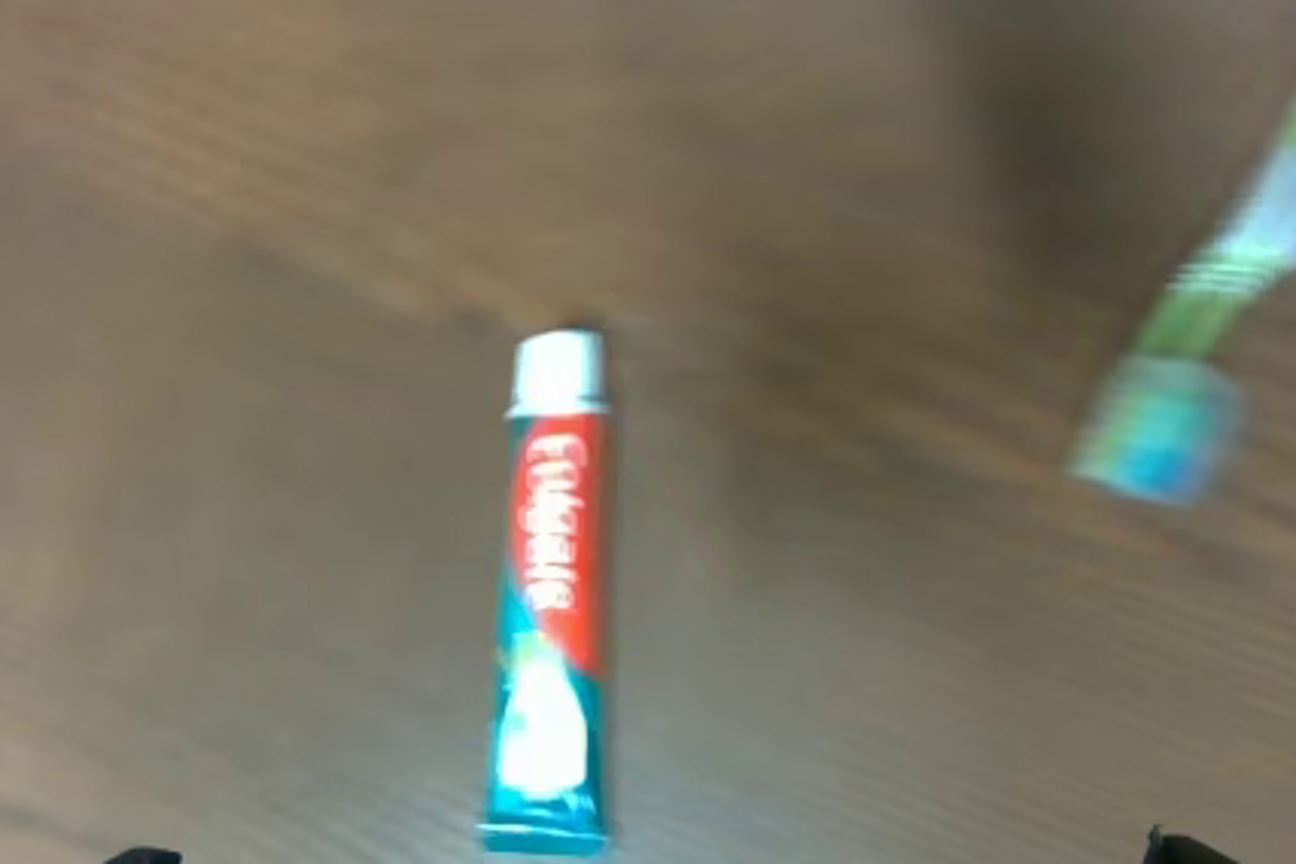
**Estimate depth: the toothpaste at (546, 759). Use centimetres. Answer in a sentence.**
The toothpaste at (546, 759) appears at a camera distance of 27.1 centimetres.

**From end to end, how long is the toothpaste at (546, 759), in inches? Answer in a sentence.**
The overall length of the toothpaste at (546, 759) works out to 5.7 inches.

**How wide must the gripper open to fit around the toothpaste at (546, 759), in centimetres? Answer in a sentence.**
Measured across, the toothpaste at (546, 759) comes to 2.8 centimetres.

